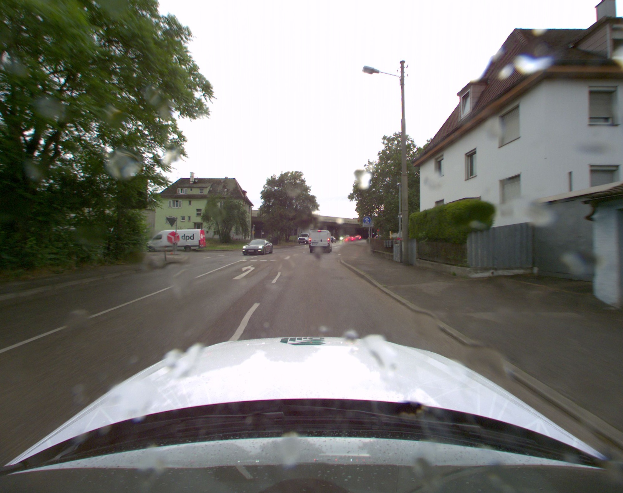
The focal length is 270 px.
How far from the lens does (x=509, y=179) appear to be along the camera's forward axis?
11824 mm

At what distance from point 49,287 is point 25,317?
326 centimetres

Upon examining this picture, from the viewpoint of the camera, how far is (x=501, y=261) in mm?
8903

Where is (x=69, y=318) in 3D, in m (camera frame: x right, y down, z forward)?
(-5.04, 1.46, 5.42)

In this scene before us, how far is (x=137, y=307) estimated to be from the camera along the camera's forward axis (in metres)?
6.13

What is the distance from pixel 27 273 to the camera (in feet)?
27.1

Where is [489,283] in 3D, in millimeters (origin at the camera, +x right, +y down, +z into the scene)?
(4939, 1013, 7821)

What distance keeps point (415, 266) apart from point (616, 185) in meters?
6.89

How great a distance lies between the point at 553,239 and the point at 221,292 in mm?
9749

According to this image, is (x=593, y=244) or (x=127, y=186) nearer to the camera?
(x=593, y=244)

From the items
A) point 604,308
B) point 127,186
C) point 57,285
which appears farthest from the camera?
point 127,186

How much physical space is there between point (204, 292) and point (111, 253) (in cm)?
908

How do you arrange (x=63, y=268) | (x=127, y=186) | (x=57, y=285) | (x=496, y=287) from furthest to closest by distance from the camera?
(x=127, y=186) > (x=63, y=268) > (x=57, y=285) > (x=496, y=287)

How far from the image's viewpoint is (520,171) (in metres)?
11.1

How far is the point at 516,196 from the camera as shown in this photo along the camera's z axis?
11537 millimetres

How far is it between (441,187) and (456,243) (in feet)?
29.7

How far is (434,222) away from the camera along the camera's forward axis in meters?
10.6

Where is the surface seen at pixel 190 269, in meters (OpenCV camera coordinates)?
(-6.35, 1.18, 13.76)

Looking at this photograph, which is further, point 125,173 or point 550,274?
point 125,173

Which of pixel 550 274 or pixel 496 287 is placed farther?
pixel 550 274

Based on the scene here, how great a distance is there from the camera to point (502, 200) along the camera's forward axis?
40.0 ft

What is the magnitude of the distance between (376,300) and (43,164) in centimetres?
1178

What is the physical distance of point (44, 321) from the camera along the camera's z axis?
16.8ft
